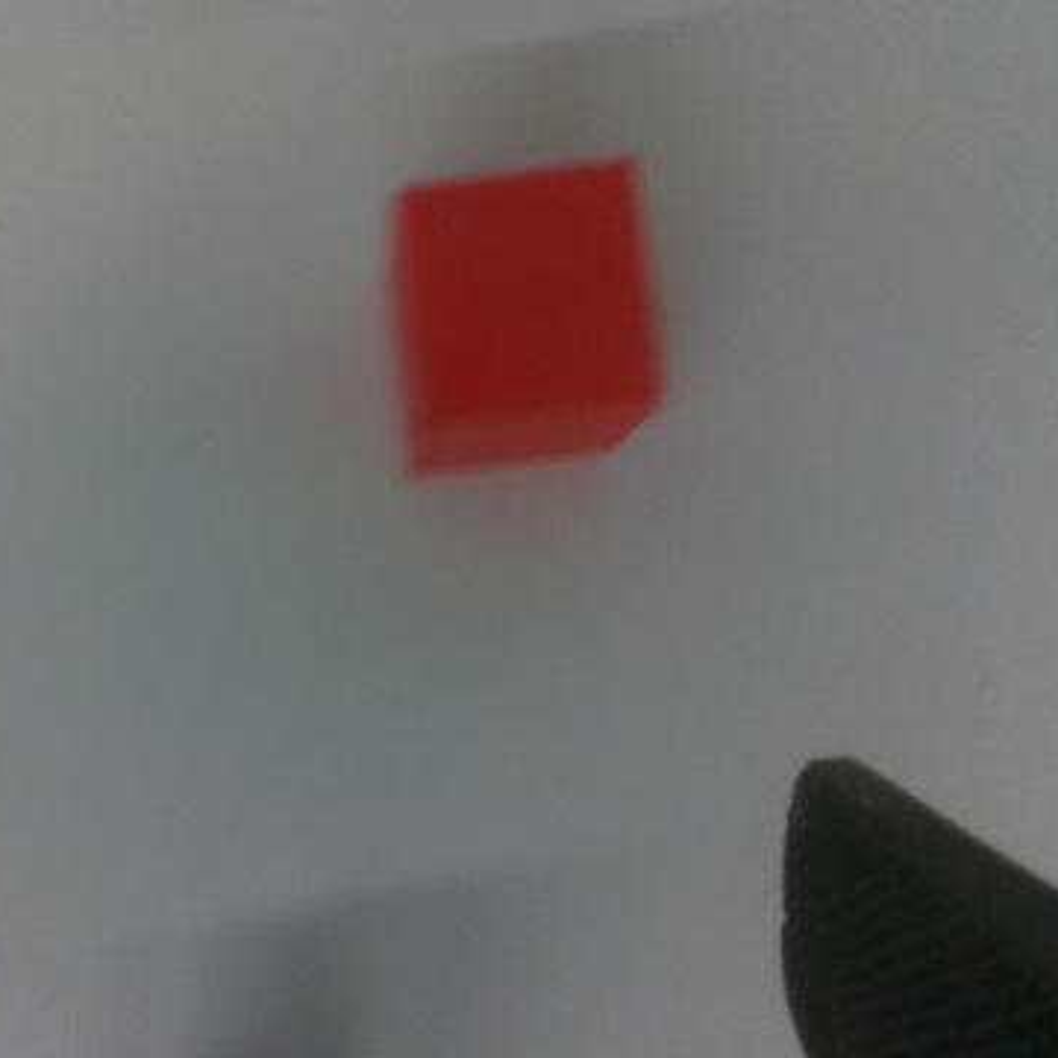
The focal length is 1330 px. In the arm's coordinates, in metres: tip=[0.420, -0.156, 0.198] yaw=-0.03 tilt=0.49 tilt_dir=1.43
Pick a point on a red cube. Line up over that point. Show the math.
Red cube: at (524, 260)
Where the gripper would land: (318, 767)
Gap right in the picture: about 0.042 m
Gap up in the picture: about 0.100 m
Picture right, in the arm's axes = (cos(yaw), sin(yaw)) = (cos(-0.03), sin(-0.03)) = (1.000, -0.030)
Picture up, in the arm's axes = (-sin(yaw), cos(yaw)) = (0.030, 1.000)
Move = gap right * picture right + gap up * picture up = 0.042 * (1.000, -0.030) + 0.100 * (0.030, 1.000) = (0.045, 0.099) m
New position = tip + move = (0.420, -0.156) + (0.045, 0.099) = (0.465, -0.057) m
Length of the move = sqrt(0.045^2 + 0.099^2) = 0.109 m
Lined up to begin with (within 0.02 m)? 0.109 >= 0.02, so no
